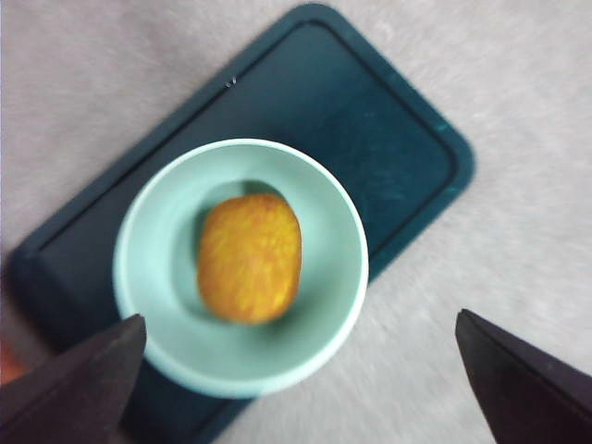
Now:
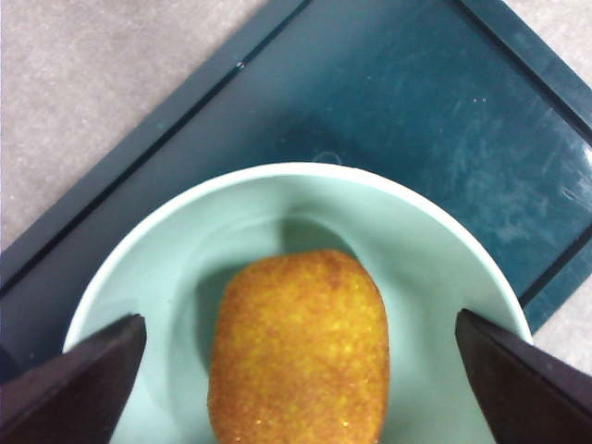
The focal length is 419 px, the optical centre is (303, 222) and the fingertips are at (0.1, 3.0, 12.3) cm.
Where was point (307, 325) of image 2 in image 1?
[250, 228]
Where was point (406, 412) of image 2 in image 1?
[311, 289]
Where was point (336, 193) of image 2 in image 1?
[276, 162]
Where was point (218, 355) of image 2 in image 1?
[201, 247]
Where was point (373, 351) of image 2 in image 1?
[288, 244]
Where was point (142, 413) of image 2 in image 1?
[157, 283]
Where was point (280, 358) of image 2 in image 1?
[235, 245]
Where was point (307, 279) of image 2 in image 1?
[253, 206]
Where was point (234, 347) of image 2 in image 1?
[210, 241]
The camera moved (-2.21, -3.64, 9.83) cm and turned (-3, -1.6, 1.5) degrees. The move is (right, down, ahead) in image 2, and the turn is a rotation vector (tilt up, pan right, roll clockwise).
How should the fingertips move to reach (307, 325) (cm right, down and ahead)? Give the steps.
Same point in image 1: (250, 228)
Lens distortion: small
Corrected for the turn = (250, 228) rotated by (3, 1.6, -1.5) degrees = (262, 207)
Parallax in y = 207 - 325 = -118 px
Pixels from centre = 207 - 222 = -15 px
Depth = (focal length · move down - pixels from centre · move ahead) / parallax = (419 · (-3.64) - (-15) · 9.83) / (-118) = (-1525.16 - (-147.45)) / (-118) = -1377.71 / (-118) = 11.7 cm
Right of the camera = (x - centre x) · depth / focal length = (307 - 303) · 11.7 / 419 = 0.1 cm
Down from the camera = (y - centre y) · depth / focal length = (325 - 222) · 11.7 / 419 = 2.9 cm
From the fingertips = (right, down, depth) - fingertips = (0.1, 2.9, 11.7) - (0.1, 3.0, 12.3) = (0.0, -0.1, -0.6) cm
Between the fingers? yes
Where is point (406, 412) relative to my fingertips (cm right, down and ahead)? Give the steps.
Same point in image 1: (311, 289)
Lens distortion: small
Corrected for the turn = (311, 289) rotated by (3, 1.6, -1.5) degrees = (324, 266)
Parallax in y = 266 - 412 = -146 px
Pixels from centre = 266 - 222 = 44 px
Depth = (focal length · move down - pixels from centre · move ahead) / parallax = (419 · (-3.64) - 44 · 9.83) / (-146) = (-1525.16 - 432.52) / (-146) = -1957.68 / (-146) = 13.4 cm
Right of the camera = (x - centre x) · depth / focal length = (406 - 303) · 13.4 / 419 = 3.3 cm
Down from the camera = (y - centre y) · depth / focal length = (412 - 222) · 13.4 / 419 = 6.1 cm
From the fingertips = (right, down, depth) - fingertips = (3.3, 6.1, 13.4) - (0.1, 3.0, 12.3) = (3.2, 3.1, 1.1) cm
Between the fingers? no
